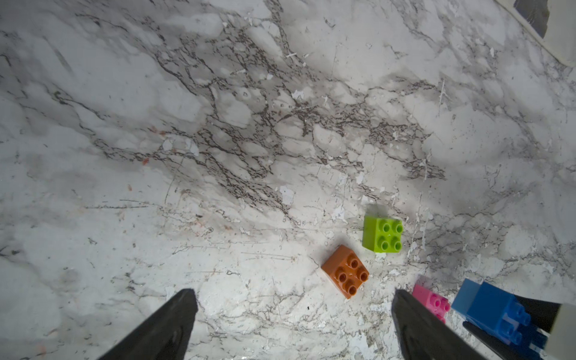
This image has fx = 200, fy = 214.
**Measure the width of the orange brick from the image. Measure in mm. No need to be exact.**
32 mm

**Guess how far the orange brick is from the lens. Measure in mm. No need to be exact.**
188 mm

